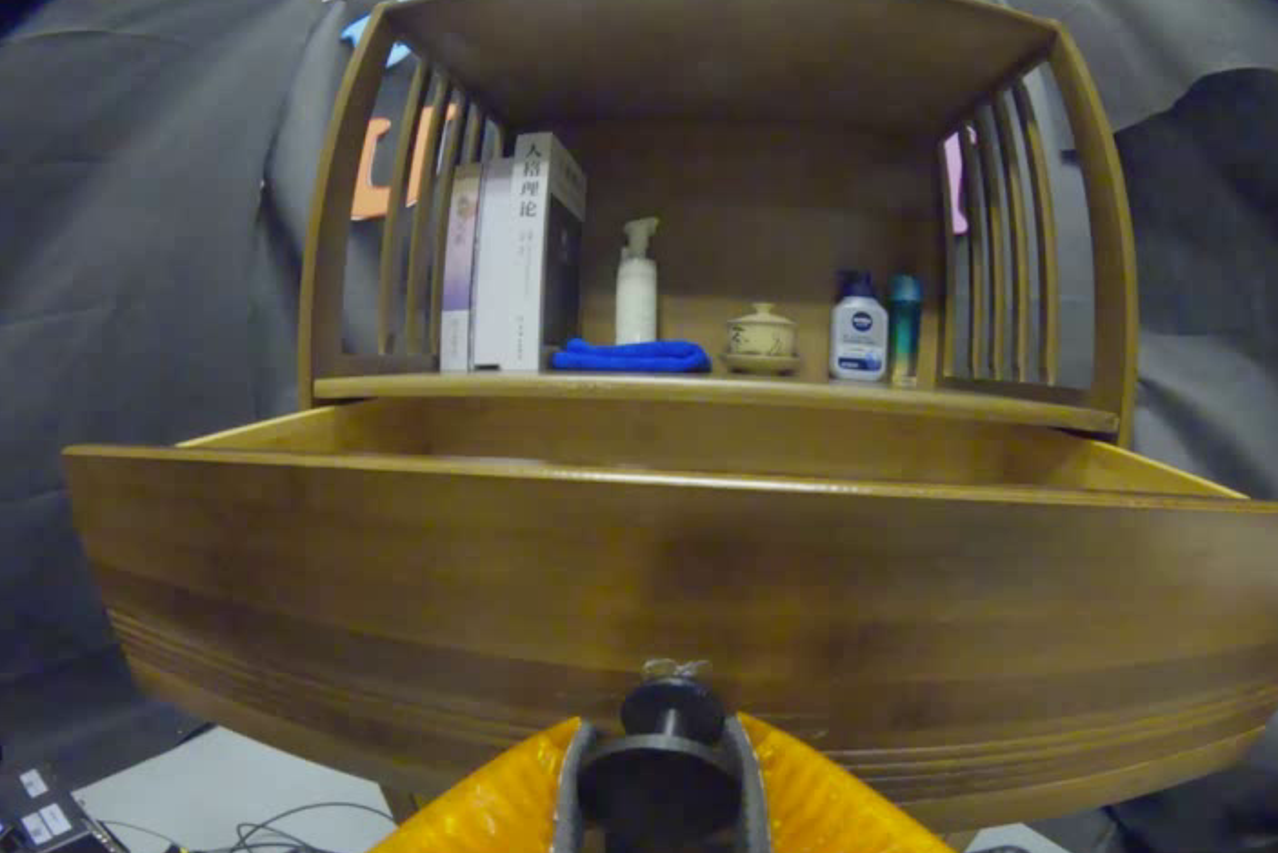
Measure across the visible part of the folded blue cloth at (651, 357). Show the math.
Physical size ≈ 14.5 cm
Opposite edges: (553, 356), (709, 358)
Size in pixels = √((709 - 553)² + (358 - 356)²) = 156 px
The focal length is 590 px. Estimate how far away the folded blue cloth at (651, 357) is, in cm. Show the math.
Distance from the camera = focal length × physical size / size in pixels = 590 × 14.5 / 156 = 54.8 cm
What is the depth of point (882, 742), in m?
0.150
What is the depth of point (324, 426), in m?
0.312
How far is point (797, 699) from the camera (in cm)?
14.6
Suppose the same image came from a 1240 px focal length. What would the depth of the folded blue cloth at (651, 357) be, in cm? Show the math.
Distance from the camera = focal length × physical size / size in pixels = 1240 × 14.5 / 156 = 115.3 cm
